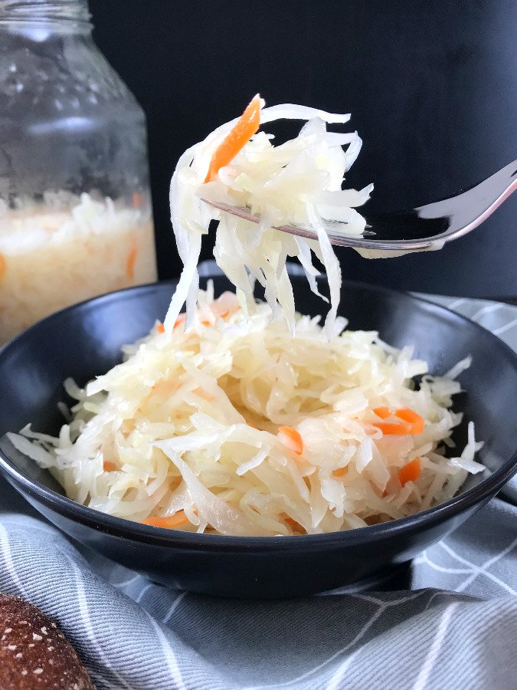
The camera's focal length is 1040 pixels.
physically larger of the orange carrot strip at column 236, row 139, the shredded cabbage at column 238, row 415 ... the shredded cabbage
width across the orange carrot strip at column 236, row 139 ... 0.006 metres
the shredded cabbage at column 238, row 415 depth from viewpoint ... 0.327 metres
